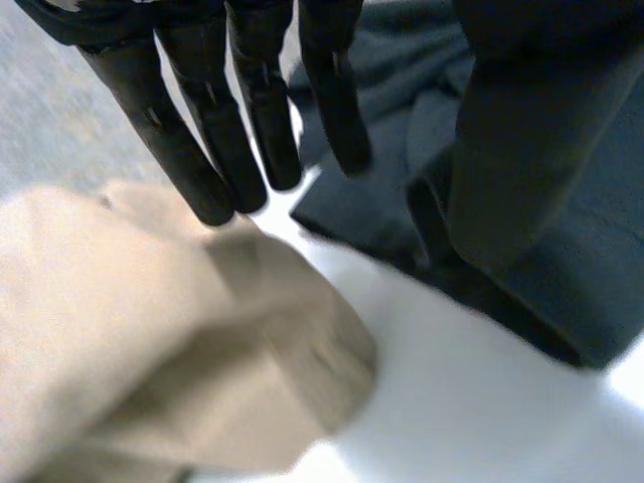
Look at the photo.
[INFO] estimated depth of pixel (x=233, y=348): 5.6 inches
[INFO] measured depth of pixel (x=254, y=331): 5.5 inches
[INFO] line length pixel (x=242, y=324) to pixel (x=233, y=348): 0.5 inches
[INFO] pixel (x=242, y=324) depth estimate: 5.3 inches
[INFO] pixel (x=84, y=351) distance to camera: 4.7 inches
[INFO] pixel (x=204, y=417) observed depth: 5.7 inches
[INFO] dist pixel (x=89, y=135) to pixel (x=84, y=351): 19.6 inches
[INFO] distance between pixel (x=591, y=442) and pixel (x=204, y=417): 4.9 inches
